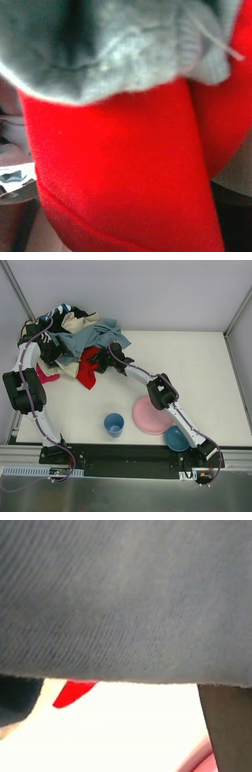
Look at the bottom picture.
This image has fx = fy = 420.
[request] Estimate how far from the lens the spot at pixel (x=138, y=726) is.
A: 180.6 centimetres
B: 42.3 centimetres
C: 373.5 centimetres
D: 87.4 centimetres
[reply] B
[request] Estimate the distance from the camera to the spot at pixel (x=228, y=579).
A: 7.3 centimetres
B: 4.8 centimetres
[reply] A
[request] i need the depth for the spot at pixel (x=199, y=768)
A: 12.3 centimetres
B: 53.6 centimetres
C: 25.7 centimetres
D: 5.9 centimetres
[reply] B
[request] I need to know: is the spot at pixel (x=3, y=751) over 14 centimetres from the camera?
A: Yes
B: No
[reply] A
[request] So how far away from us is the spot at pixel (x=184, y=535) in this picture?
A: 1.5 centimetres
B: 12.9 centimetres
C: 6.2 centimetres
D: 3.0 centimetres
[reply] C
[request] Work out how far the spot at pixel (x=206, y=771) is from the camera's viewpoint.
A: 53.2 centimetres
B: 36.6 centimetres
C: 25.1 centimetres
[reply] A
